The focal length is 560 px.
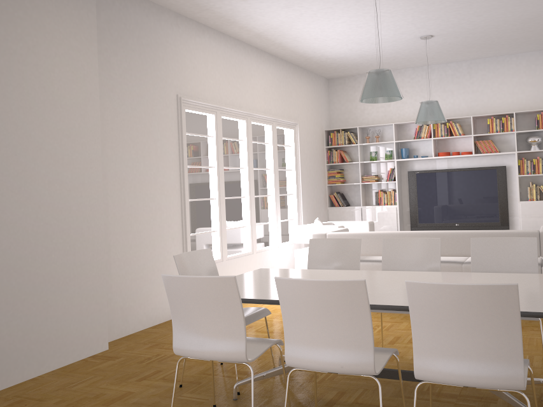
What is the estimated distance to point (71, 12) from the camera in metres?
4.89

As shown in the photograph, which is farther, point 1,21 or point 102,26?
point 102,26

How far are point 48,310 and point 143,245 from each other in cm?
145

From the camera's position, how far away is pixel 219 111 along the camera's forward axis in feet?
24.0

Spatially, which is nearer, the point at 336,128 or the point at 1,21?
the point at 1,21

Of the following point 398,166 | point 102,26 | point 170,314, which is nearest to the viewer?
point 102,26

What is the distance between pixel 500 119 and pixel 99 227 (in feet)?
22.8

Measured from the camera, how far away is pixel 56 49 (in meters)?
4.73

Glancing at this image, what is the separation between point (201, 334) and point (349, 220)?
750cm

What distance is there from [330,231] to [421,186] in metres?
3.87

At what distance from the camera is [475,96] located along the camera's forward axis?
31.6ft

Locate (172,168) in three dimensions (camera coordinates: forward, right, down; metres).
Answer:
(6.39, -1.12, -0.40)

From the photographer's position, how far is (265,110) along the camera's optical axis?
8.45 metres

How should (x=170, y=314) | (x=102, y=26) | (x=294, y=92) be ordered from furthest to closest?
(x=294, y=92) → (x=170, y=314) → (x=102, y=26)

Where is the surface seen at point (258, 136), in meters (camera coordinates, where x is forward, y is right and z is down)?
(8.34, -0.19, -1.00)

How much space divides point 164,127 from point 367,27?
3104 mm

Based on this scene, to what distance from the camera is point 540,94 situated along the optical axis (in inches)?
361

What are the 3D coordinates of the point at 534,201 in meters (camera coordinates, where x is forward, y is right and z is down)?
(8.94, 4.23, -0.03)

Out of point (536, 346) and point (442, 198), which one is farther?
point (442, 198)

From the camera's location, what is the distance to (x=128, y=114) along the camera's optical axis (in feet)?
18.9

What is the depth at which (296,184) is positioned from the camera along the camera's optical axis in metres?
9.38

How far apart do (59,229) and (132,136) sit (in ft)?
4.74

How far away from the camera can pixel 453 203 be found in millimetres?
9717
